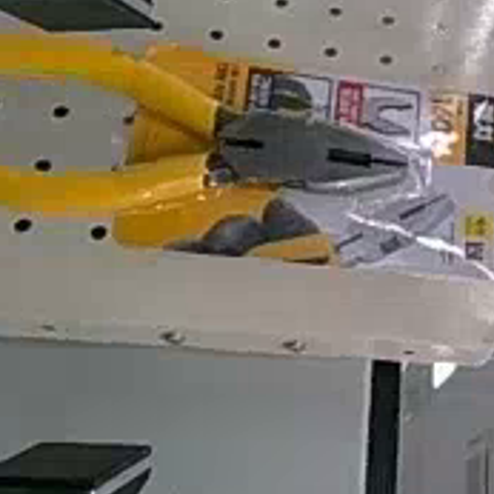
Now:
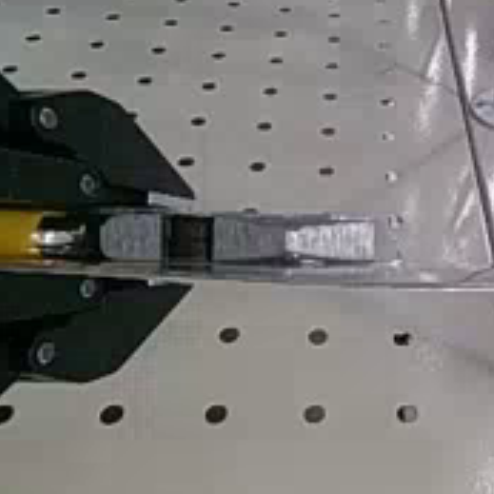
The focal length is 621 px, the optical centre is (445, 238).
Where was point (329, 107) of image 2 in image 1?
out of view
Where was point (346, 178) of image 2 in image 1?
[401, 67]
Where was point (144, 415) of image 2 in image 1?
hidden
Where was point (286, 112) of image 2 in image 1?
out of view
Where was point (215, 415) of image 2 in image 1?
hidden
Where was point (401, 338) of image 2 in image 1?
hidden
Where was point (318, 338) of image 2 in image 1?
hidden
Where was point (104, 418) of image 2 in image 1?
hidden
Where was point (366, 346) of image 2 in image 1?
hidden
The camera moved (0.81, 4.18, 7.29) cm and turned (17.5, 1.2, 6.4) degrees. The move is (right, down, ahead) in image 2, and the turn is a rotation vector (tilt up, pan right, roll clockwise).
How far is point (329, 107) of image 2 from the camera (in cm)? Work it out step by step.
In image 1: out of view, so can't triangulate
Estimated depth ≈ 30.4 cm
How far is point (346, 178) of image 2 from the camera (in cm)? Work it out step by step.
In image 1: (401, 67)
Lens distortion: small
Without the rotation = (401, 67) rotated by (-17.5, -1.2, -6.4) degrees = (382, 267)
Shift in y = 267 - 178 = 89 px
Pixels from centre = 267 - 238 = 29 px
Depth = (focal length * move down - pixels from centre * move ahead) / shift = (621 * 4.18 - 29 * 7.29) / 89 = (2595.78 - 211.41) / 89 = 2384.37 / 89 = 26.8 cm
